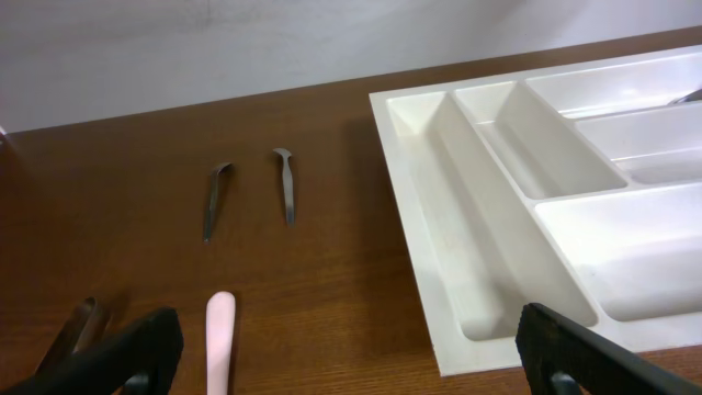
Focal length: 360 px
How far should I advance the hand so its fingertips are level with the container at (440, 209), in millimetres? 228 millimetres along the approach axis.
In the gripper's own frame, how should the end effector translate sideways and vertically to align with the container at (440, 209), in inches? It's 3.3 inches right and 3.3 inches down in the gripper's frame.
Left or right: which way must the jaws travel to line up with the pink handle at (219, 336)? Left.
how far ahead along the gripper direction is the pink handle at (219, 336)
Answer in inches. About 4.5 inches, forward only.
